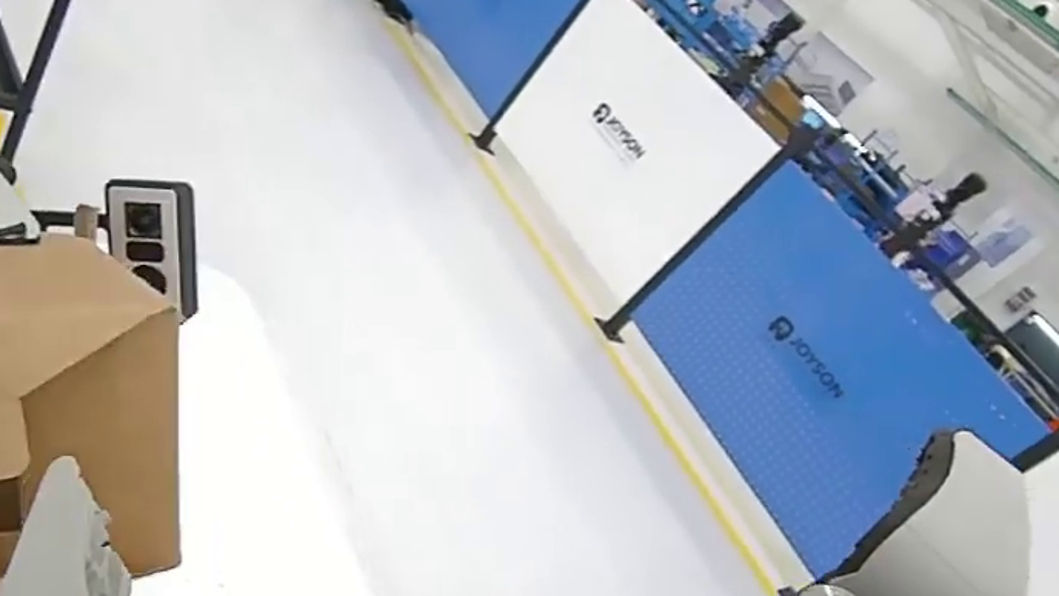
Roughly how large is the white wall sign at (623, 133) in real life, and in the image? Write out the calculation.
Physical span ≈ 82.6 cm
Edge pixels: (549, 208), (695, 62)
Apparent span = √((695 - 549)² + (208 - 62)²) = 206 px
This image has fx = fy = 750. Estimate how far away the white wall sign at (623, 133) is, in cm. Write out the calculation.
Depth = focal length × physical span / apparent span = 750 × 82.6 / 206 = 300.7 cm
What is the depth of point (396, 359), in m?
2.096
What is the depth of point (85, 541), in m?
0.106
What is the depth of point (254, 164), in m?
2.275
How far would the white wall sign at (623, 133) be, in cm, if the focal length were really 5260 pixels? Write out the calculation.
Depth = focal length × physical span / apparent span = 5260 × 82.6 / 206 = 2109.1 cm
